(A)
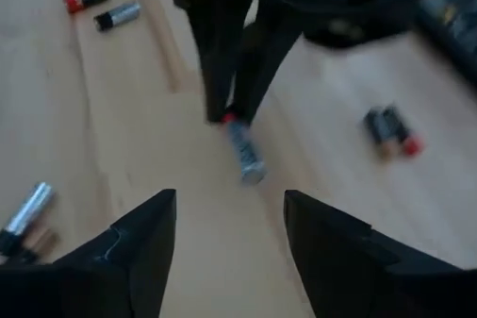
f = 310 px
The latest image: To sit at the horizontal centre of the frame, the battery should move right.
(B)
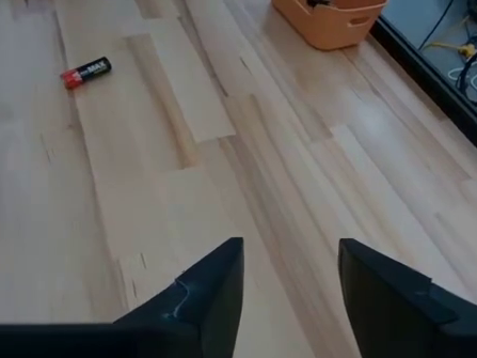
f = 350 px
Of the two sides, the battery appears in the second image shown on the left.
